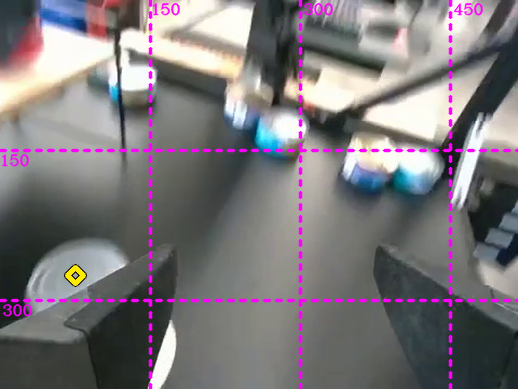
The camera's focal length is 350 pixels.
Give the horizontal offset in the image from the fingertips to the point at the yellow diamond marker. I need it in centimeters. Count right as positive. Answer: -16.9
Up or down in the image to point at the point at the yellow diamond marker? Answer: down
